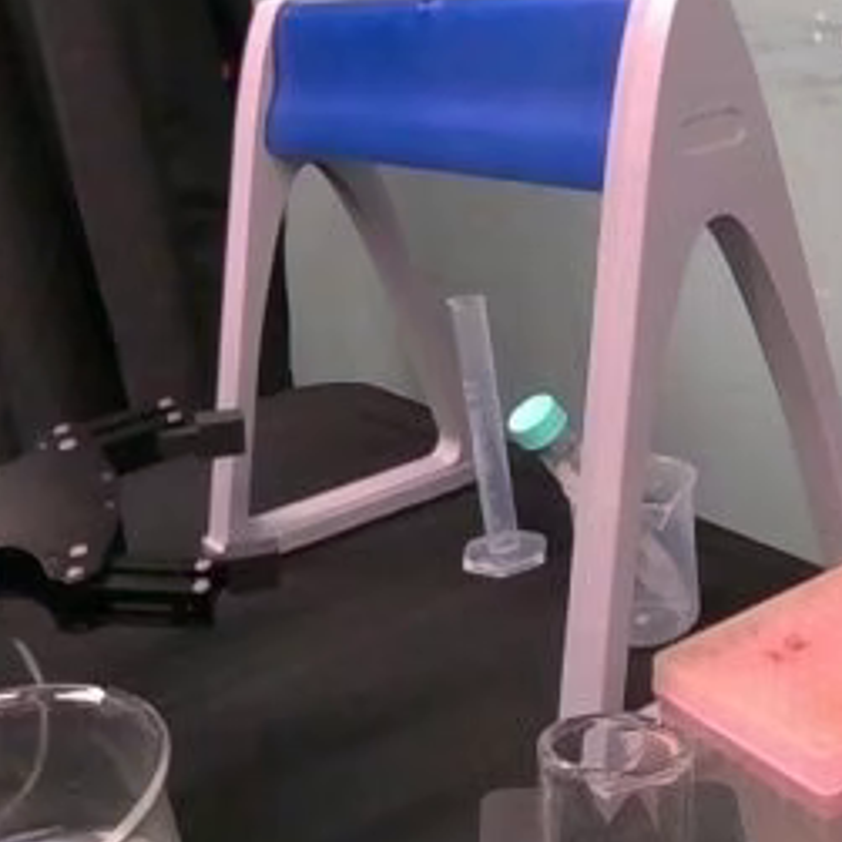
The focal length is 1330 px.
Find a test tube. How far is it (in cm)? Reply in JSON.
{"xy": [504, 551], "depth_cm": 64.9}
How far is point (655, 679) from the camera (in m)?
0.448
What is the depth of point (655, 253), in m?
0.424
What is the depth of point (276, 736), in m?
0.529
